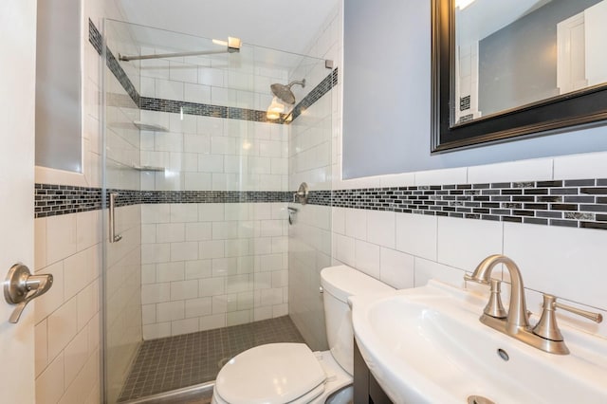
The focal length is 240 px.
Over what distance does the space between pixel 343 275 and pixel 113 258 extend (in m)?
1.36

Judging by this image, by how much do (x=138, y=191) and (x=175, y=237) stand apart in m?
0.44

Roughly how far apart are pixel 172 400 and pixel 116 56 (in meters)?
2.09

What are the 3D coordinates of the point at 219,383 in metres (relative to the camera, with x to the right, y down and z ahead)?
(-0.33, 0.72, 0.96)

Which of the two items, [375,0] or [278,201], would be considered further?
[278,201]

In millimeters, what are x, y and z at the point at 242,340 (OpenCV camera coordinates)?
(-460, 1045, 1832)

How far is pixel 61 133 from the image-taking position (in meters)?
0.97

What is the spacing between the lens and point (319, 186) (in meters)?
1.82

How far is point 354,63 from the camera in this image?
1416mm

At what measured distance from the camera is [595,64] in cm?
56

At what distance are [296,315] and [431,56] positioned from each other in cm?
201

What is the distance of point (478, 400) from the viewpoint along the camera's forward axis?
53 cm

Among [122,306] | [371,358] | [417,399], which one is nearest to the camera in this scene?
[417,399]

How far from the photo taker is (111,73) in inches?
55.8

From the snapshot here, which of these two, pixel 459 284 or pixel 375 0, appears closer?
pixel 459 284

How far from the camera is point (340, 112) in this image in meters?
1.56

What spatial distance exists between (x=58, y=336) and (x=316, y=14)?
7.17 ft

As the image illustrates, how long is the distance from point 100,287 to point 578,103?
80.0 inches

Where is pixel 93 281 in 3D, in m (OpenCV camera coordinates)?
(-1.08, 0.41, 1.25)

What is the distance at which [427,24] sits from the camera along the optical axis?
0.96 metres

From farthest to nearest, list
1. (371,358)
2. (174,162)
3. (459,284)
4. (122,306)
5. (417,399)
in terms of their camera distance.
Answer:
(174,162) → (122,306) → (459,284) → (371,358) → (417,399)

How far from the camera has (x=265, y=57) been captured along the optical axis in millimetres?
1915

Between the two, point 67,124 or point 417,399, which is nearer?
point 417,399
